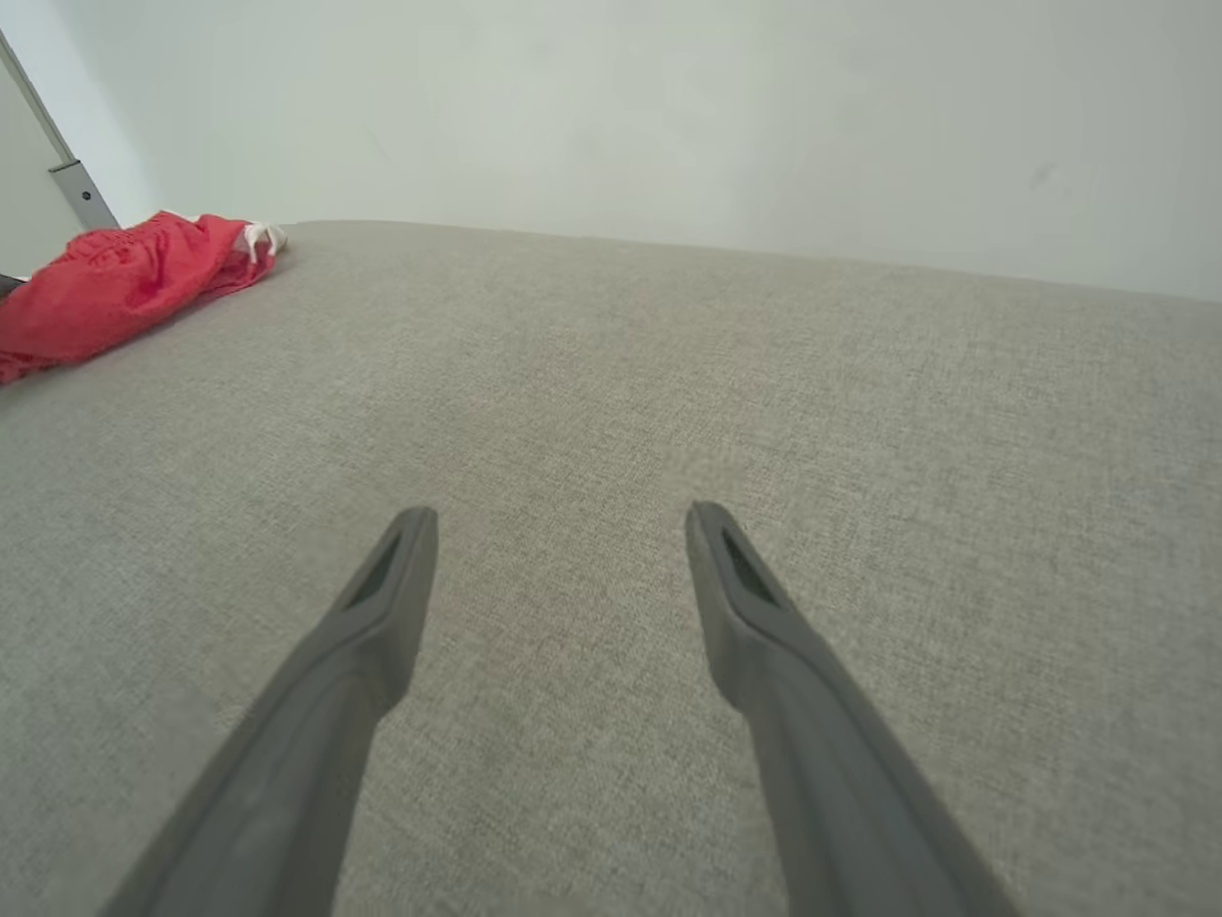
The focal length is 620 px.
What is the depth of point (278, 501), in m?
0.20
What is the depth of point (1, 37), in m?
0.74
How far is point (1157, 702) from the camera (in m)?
0.11
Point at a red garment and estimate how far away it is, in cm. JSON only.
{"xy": [159, 265], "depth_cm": 35.2}
